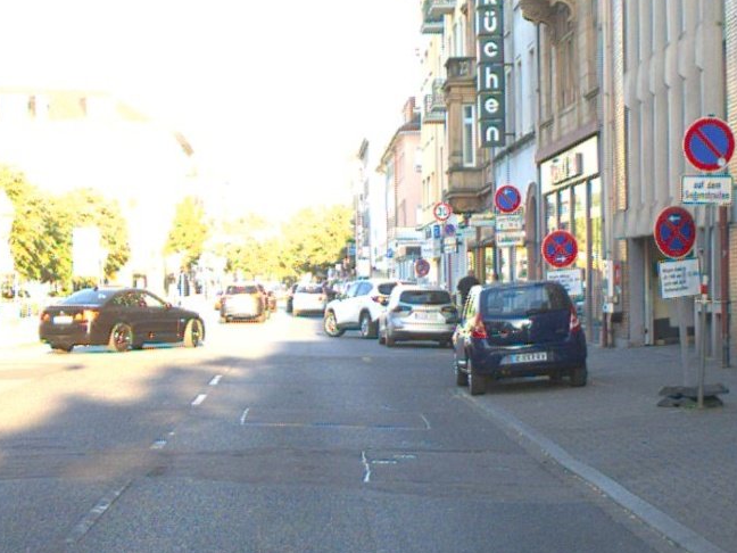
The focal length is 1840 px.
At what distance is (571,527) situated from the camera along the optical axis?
477 inches

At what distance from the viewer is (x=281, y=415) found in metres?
21.3

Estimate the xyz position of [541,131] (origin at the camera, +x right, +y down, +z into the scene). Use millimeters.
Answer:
(4678, -3743, 49685)

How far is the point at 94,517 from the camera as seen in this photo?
1197 cm

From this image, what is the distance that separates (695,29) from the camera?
99.8ft

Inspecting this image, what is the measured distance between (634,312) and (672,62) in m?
6.72

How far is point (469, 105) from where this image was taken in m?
66.4

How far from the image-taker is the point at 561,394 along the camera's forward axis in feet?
81.9

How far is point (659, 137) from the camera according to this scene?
33142mm

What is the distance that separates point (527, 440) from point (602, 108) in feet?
69.3

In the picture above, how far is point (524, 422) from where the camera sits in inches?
817

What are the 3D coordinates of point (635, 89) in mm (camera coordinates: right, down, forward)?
(5186, -3465, 35744)

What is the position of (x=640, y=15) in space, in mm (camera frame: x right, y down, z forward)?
(5209, -4766, 35208)

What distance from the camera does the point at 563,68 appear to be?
4563 centimetres
